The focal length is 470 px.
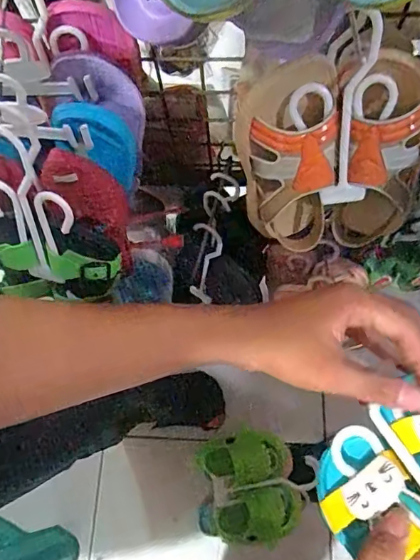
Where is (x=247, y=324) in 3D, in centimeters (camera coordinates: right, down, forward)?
(2.6, 3.1, 33.1)

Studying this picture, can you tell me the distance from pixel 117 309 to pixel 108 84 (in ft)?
0.743

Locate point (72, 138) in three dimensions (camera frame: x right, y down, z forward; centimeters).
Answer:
(-12.5, -12.9, 42.6)

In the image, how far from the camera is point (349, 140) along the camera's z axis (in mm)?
395

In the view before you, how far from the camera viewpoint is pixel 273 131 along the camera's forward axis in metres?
0.387

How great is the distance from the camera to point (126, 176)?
0.487 meters

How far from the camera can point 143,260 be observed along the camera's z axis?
657 millimetres

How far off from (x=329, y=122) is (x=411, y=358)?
0.196m

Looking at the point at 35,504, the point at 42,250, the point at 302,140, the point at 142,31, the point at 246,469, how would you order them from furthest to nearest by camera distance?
the point at 35,504 → the point at 246,469 → the point at 42,250 → the point at 302,140 → the point at 142,31

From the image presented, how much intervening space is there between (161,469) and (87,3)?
0.713m

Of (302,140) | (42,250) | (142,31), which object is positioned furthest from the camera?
(42,250)

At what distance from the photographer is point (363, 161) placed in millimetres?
403

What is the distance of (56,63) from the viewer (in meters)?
0.410

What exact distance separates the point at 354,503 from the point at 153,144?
0.511 meters

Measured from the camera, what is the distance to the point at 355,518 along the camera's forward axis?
0.318 metres

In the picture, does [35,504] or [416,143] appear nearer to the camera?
[416,143]

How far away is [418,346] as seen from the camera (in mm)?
322

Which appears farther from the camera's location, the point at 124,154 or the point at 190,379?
the point at 190,379

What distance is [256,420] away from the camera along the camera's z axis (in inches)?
33.28

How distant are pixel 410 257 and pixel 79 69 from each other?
0.518 meters

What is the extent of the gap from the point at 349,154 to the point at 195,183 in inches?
13.29

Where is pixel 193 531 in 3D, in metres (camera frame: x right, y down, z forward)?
(-0.027, 0.414, 0.790)
